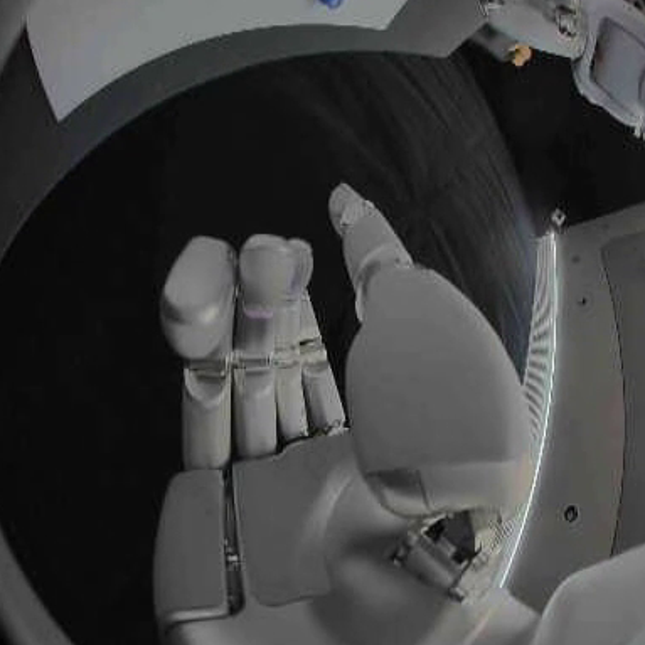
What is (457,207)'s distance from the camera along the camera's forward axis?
1.111 metres

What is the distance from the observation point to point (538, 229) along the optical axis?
6.063ft

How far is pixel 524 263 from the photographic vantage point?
66.72 inches

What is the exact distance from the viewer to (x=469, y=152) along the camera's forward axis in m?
1.213

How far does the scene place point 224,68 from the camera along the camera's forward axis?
0.163 metres

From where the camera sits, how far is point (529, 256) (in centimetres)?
177.6
